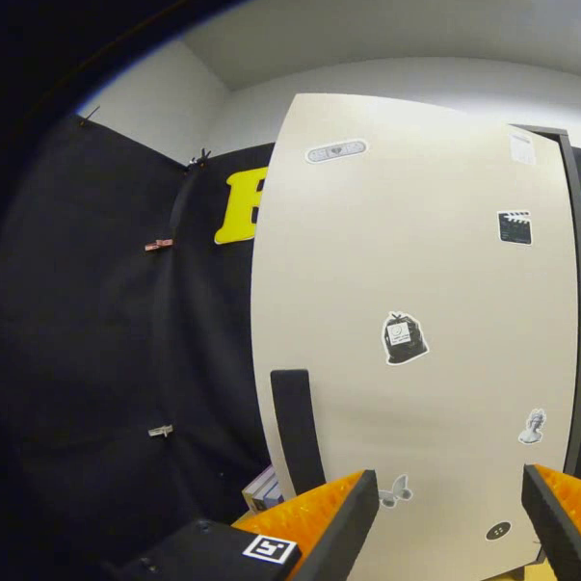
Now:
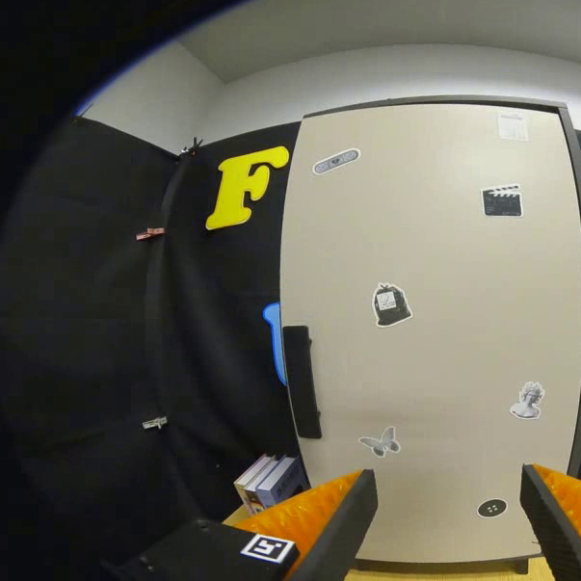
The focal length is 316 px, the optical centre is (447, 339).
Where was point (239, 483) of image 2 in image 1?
[246, 491]
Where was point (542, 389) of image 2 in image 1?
[545, 414]
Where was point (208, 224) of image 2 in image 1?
[217, 239]
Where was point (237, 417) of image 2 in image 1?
[242, 428]
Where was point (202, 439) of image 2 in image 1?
[208, 448]
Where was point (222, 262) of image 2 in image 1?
[230, 276]
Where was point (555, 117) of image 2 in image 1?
[556, 147]
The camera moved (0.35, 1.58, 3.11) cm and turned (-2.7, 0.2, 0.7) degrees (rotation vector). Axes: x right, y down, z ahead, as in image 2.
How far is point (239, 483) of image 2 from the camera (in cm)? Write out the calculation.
In image 1: (246, 491)
Lens distortion: too large to triangulate
Depth by eye ≈ 46.8 cm
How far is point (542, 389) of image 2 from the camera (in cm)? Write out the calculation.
In image 1: (545, 414)
Lens distortion: too large to triangulate
Depth by eye ≈ 36.3 cm
